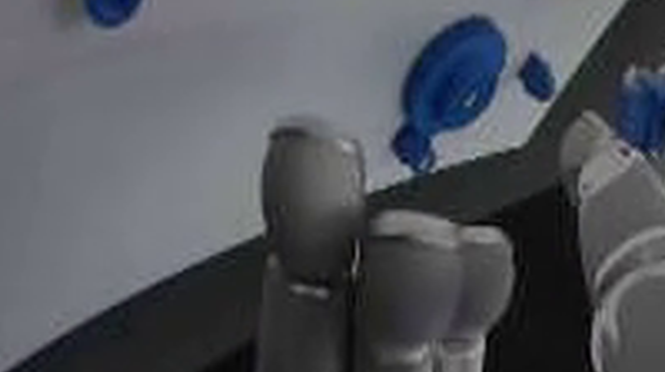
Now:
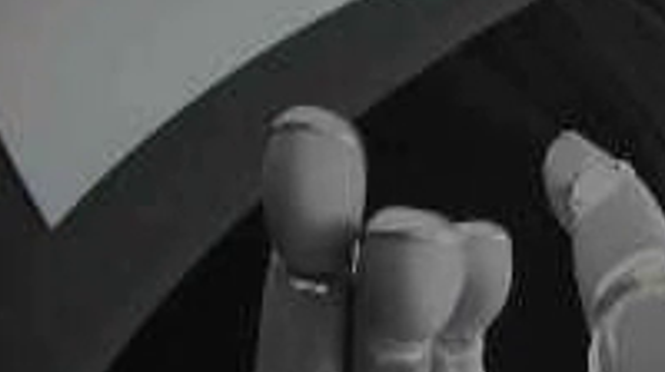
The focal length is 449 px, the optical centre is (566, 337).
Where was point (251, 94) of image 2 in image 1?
[189, 295]
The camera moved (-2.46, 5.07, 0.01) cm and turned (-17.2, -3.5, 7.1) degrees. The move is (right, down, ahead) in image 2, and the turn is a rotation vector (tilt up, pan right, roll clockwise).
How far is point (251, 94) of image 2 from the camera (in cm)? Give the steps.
In image 1: (189, 295)
Lens distortion: too large to triangulate
Depth by eye ≈ 18.3 cm
